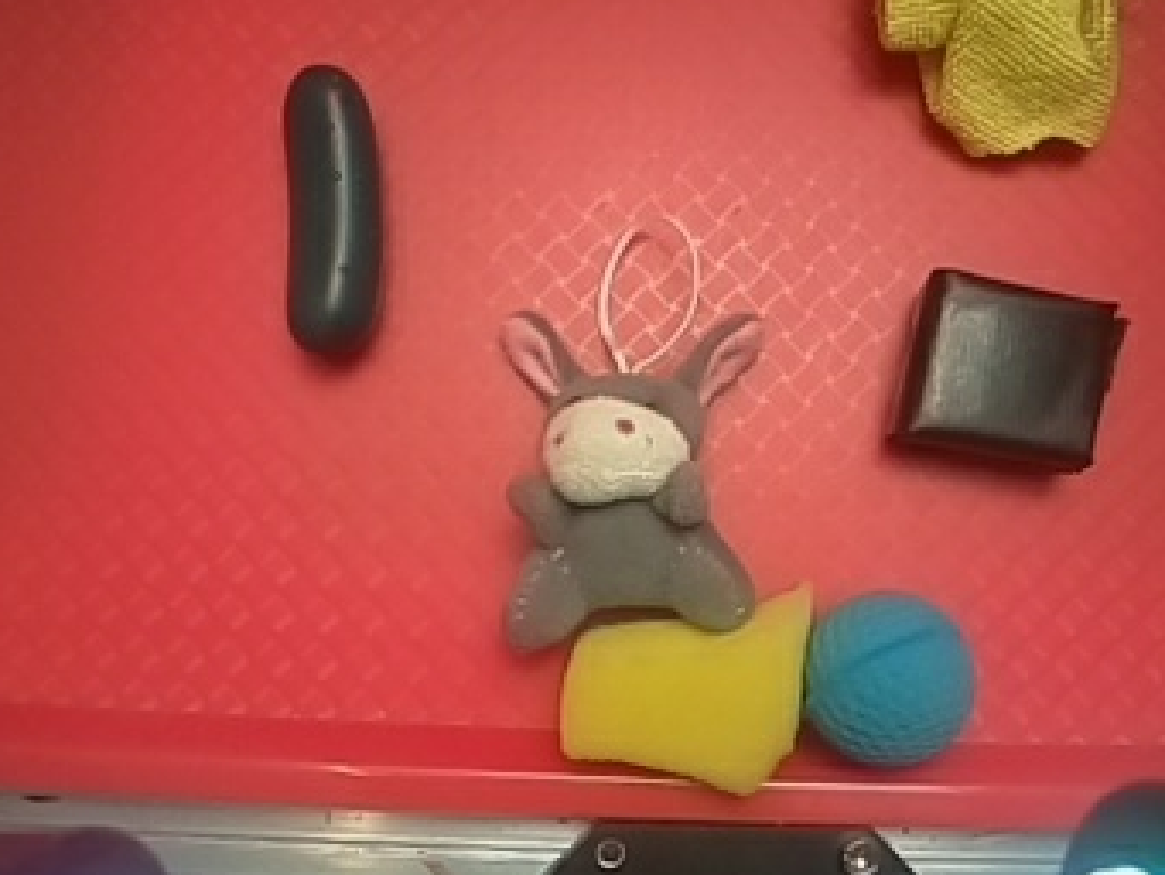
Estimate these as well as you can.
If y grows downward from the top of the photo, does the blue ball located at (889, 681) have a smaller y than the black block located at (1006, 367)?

no

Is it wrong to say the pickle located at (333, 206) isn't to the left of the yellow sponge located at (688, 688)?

yes

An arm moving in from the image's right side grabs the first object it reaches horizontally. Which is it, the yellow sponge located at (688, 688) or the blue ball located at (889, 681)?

the blue ball

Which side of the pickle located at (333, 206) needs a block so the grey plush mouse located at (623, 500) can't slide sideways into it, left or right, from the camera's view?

right

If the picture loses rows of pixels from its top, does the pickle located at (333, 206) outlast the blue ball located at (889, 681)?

no

